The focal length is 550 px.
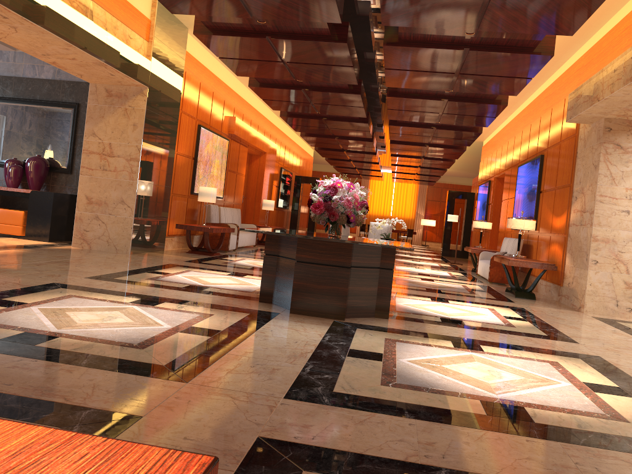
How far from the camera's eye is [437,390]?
315cm

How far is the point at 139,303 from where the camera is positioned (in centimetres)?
482

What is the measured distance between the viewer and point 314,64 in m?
8.50

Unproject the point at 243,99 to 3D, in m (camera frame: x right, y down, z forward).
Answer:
(-1.90, -3.03, 14.37)

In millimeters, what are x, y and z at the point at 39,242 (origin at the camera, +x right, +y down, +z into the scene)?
(-4690, 461, 9287)

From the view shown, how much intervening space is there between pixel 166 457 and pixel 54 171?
10.6m

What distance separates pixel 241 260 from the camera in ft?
32.9

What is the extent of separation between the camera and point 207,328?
413 cm

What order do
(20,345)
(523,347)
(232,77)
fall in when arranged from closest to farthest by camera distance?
(20,345) < (523,347) < (232,77)

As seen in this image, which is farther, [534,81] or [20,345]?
[534,81]

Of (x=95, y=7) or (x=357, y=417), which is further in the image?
(x=95, y=7)

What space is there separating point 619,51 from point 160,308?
664 centimetres

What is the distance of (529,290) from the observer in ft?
28.6

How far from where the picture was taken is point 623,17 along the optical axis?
7293 millimetres

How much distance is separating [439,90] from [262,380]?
733cm

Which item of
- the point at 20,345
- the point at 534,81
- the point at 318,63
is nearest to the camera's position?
the point at 20,345

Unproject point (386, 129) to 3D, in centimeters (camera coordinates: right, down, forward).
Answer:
(238, -291, 1856)

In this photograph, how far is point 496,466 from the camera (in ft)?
7.21

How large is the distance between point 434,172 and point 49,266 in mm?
17859

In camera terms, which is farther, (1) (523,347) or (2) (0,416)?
(1) (523,347)

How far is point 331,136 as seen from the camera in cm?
1606

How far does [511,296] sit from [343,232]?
296cm

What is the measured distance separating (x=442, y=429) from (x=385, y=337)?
6.36ft
